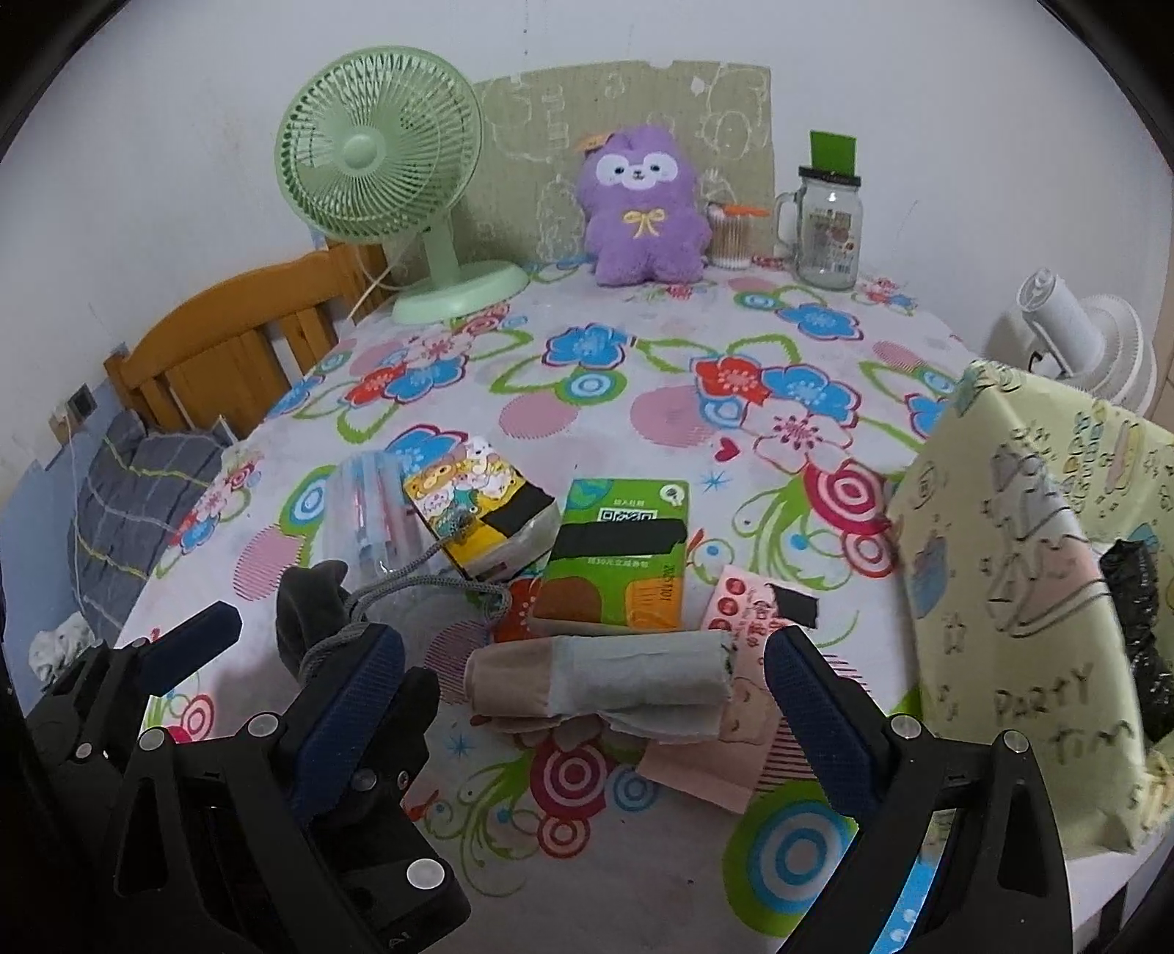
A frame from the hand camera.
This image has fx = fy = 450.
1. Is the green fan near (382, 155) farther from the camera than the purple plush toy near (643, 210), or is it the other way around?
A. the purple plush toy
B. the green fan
A
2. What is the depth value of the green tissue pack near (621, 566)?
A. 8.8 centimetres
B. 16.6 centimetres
B
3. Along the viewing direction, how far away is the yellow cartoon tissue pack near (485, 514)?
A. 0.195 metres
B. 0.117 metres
A
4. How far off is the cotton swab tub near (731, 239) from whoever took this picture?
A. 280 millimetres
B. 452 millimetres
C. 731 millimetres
B
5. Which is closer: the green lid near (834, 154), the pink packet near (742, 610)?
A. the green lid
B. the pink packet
B
